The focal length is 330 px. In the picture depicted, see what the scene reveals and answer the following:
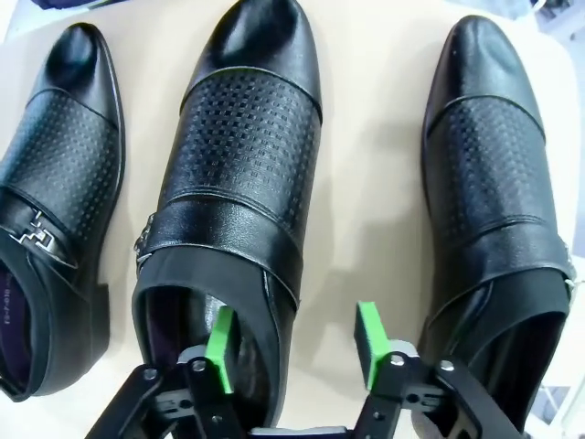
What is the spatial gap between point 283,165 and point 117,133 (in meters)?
0.135

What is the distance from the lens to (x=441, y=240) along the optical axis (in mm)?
159

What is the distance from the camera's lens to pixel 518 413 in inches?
5.02

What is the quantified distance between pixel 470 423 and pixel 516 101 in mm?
161

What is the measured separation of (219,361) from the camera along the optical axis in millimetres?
97

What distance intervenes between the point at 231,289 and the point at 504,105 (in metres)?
0.162

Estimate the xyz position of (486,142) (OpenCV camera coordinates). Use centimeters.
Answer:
(9.6, -4.1, 14.0)

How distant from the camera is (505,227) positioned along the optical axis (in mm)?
122

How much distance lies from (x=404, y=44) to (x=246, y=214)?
15.7cm

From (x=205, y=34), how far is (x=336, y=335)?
0.735 ft

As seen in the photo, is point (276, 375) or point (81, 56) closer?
point (276, 375)

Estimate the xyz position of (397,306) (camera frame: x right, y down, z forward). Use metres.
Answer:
(0.069, 0.053, 0.205)

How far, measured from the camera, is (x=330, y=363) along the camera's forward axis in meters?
0.214

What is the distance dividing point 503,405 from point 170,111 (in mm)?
276

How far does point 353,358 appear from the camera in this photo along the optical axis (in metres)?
0.212

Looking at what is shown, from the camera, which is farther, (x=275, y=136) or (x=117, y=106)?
(x=117, y=106)

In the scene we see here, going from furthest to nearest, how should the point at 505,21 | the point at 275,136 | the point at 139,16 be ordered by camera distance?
the point at 139,16, the point at 505,21, the point at 275,136

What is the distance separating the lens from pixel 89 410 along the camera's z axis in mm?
246

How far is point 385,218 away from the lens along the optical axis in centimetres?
20.0

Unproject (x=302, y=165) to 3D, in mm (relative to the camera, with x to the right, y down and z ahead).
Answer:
(5, -28, 154)

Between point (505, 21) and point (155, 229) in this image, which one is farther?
point (505, 21)

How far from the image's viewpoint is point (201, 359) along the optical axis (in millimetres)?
95

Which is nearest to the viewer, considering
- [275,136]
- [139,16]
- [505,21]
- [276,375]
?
[276,375]
